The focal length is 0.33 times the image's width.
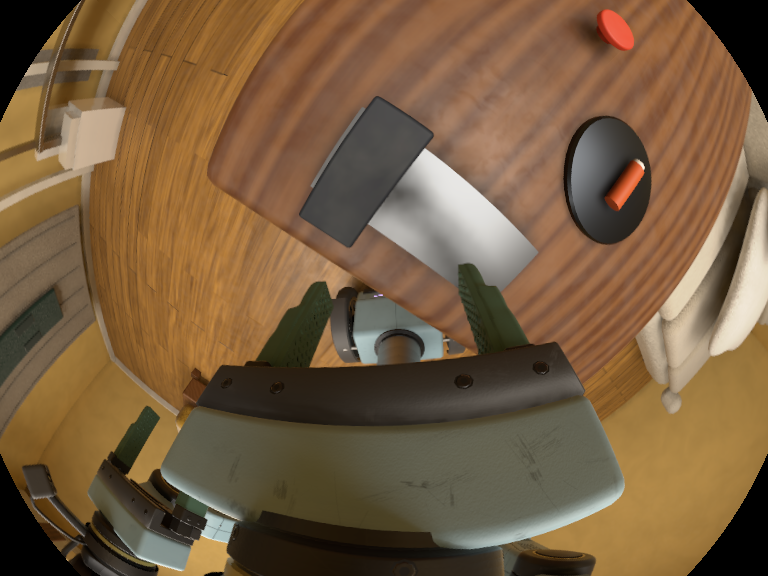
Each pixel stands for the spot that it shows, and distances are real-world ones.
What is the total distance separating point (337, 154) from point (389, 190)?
0.178ft

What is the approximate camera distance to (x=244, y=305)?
4.570 ft

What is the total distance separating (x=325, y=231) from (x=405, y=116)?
12.4 centimetres

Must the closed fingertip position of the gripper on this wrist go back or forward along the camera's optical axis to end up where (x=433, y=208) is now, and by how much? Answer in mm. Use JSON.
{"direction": "forward", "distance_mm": 123}

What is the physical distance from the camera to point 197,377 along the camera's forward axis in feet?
5.864

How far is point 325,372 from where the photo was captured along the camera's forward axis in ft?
0.219

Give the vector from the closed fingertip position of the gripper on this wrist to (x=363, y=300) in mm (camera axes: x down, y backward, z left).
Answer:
(53, -901, 91)

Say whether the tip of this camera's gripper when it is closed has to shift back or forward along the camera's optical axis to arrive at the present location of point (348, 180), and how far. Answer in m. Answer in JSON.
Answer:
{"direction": "forward", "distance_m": 0.046}

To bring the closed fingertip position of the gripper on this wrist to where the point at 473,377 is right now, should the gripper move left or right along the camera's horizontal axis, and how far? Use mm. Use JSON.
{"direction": "right", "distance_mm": 17}

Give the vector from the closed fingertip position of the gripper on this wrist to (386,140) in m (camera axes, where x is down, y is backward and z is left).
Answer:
(-0.119, -0.028, 0.003)

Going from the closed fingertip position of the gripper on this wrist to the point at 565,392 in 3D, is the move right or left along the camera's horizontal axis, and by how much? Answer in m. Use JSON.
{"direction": "right", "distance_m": 0.037}

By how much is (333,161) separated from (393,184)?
0.180ft

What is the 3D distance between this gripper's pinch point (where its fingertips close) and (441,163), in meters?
0.176

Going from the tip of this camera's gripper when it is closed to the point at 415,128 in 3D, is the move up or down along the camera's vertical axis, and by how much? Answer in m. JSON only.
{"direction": "up", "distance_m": 0.127}

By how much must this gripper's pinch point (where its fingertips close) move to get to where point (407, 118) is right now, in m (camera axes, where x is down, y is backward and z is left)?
(-0.135, -0.017, -0.014)

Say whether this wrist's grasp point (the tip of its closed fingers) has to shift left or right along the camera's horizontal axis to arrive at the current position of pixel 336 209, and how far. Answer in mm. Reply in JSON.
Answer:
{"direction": "left", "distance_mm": 47}

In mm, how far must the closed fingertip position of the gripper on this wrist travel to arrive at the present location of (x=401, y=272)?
196

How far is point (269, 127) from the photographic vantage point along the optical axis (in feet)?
0.838

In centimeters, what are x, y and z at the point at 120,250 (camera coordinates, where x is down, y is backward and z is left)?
(-31.5, -126.3, 221.1)

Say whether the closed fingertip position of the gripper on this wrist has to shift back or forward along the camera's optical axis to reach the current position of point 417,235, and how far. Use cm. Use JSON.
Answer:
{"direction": "forward", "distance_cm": 14.1}
